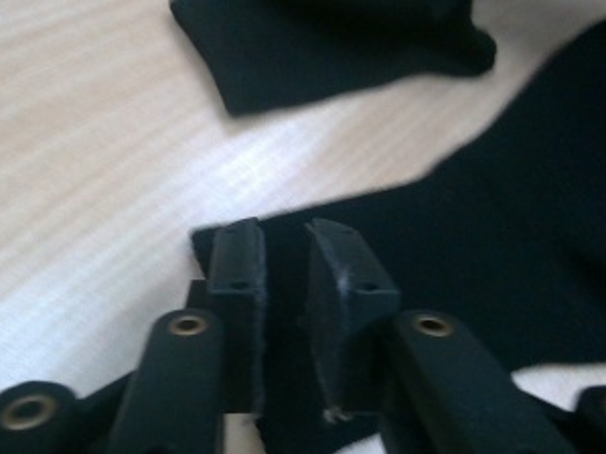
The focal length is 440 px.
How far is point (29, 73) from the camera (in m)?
0.176
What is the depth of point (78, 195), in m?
0.152
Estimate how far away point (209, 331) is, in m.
0.066
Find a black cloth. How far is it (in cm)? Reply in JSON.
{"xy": [292, 51], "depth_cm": 19.2}
